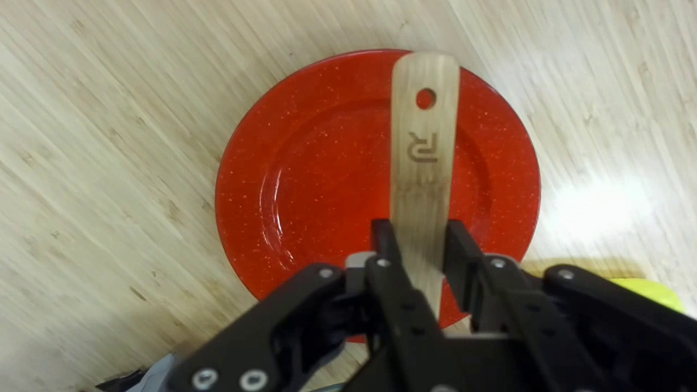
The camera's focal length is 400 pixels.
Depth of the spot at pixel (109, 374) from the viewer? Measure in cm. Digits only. 42.4
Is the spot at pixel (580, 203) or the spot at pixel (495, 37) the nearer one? spot at pixel (495, 37)
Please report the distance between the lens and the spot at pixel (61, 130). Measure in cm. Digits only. 31.9
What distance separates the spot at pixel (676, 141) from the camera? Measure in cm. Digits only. 32.1
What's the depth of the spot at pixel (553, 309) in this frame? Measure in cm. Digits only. 9.6
